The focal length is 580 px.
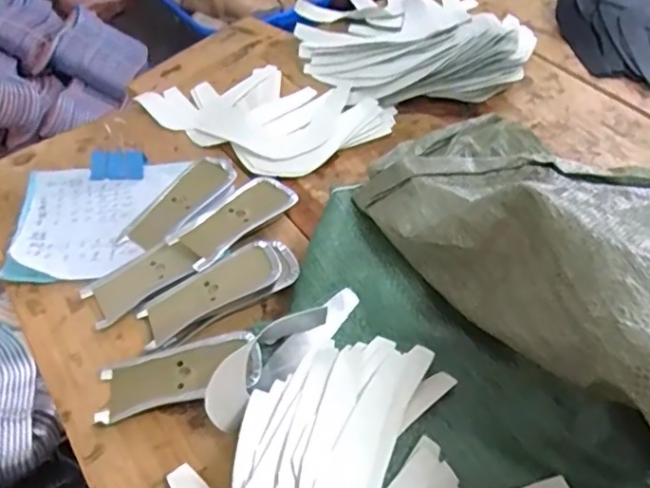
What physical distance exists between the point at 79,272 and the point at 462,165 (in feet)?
1.08

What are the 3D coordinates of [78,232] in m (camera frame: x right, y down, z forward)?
(-0.221, -0.011, 0.520)

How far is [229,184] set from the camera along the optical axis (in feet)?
1.74

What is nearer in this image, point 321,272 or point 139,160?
point 321,272

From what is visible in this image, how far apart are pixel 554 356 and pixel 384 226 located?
17.2 centimetres

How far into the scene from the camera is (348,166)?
0.57m

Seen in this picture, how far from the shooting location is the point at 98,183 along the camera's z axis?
0.56m

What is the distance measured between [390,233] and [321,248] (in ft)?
0.18

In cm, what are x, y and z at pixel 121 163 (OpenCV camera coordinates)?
(-19.9, -7.9, 56.8)

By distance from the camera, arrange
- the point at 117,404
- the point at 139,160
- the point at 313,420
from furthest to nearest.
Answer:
the point at 139,160, the point at 117,404, the point at 313,420

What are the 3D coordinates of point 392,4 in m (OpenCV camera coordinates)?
(0.087, -0.310, 0.750)

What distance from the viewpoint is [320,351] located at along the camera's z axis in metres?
0.41

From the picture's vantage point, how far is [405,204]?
443 millimetres

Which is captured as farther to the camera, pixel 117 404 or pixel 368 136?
pixel 368 136

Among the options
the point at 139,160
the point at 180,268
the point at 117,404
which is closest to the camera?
the point at 117,404

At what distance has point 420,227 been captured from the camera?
429 mm

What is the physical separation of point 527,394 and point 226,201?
0.29 m

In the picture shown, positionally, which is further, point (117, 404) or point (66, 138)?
point (66, 138)

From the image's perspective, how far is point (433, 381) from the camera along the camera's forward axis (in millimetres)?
397

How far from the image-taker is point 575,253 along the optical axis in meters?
0.32

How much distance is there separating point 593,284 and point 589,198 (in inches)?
4.91

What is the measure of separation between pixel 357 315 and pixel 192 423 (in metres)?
0.14

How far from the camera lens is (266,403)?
0.38 meters
